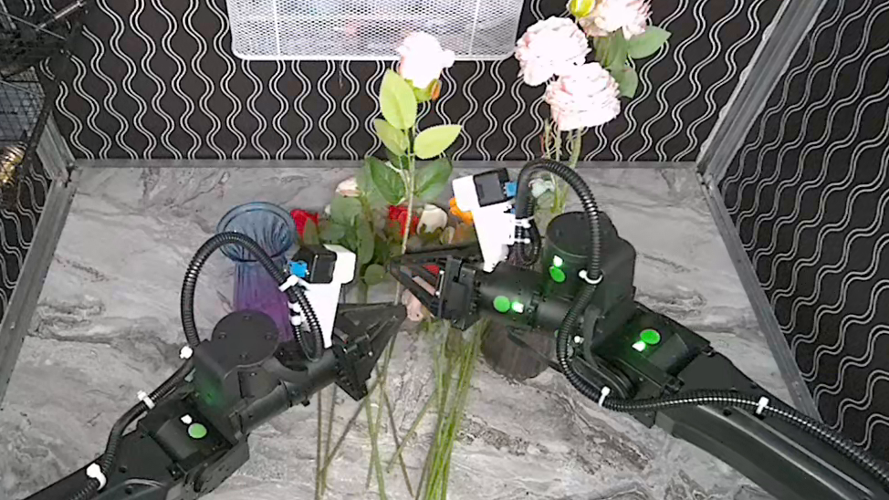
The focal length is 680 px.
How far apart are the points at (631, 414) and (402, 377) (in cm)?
44.1
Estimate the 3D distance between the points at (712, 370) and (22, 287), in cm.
101.2
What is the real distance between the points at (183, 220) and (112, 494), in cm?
67.6
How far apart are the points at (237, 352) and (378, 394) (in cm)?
43.3
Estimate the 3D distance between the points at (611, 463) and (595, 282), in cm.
47.2
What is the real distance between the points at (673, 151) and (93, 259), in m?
1.032
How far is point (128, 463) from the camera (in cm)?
53.7
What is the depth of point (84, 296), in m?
1.048
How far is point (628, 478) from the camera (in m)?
0.875
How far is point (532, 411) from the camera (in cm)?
93.4
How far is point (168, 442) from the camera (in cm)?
57.7
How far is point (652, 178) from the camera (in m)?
1.213
